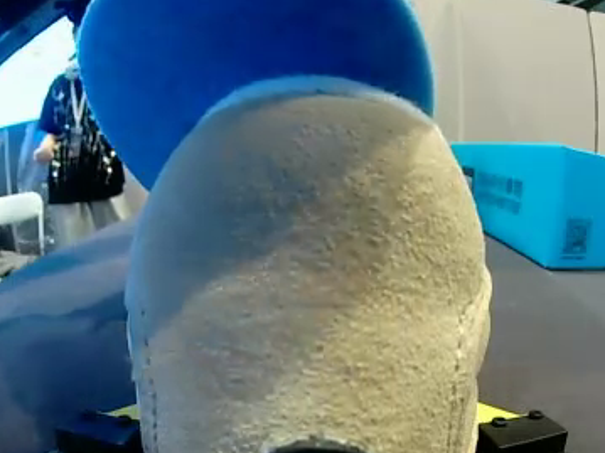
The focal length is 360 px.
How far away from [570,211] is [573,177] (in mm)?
38

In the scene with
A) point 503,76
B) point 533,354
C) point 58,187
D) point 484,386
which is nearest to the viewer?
point 484,386

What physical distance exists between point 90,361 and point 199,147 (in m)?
0.182

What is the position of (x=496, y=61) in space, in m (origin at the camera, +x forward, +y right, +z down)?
(1.557, 1.019, -0.921)

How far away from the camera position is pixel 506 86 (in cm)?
156.7

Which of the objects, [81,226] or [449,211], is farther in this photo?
[81,226]

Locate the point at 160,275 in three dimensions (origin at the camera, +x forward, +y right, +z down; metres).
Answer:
(0.062, -0.027, 0.009)

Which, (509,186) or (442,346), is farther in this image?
(509,186)

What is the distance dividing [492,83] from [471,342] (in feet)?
6.510

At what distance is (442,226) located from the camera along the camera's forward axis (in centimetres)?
6.4

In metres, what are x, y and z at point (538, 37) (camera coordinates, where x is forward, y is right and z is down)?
(1.428, 1.263, -1.086)

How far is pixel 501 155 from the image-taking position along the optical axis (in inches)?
17.51

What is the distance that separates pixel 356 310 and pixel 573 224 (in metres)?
0.395

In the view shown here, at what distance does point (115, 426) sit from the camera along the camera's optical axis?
7.0 cm

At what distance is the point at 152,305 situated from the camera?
0.203 ft

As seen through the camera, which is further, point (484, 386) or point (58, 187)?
point (58, 187)

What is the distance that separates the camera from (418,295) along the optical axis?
0.196 ft

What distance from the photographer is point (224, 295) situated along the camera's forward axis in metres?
0.058

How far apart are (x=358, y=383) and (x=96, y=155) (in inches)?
64.94

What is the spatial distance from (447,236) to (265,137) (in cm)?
3.9

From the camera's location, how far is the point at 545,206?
339 mm

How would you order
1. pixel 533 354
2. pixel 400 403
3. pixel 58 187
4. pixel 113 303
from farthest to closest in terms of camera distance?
pixel 58 187 → pixel 113 303 → pixel 533 354 → pixel 400 403

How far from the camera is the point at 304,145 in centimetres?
6.3
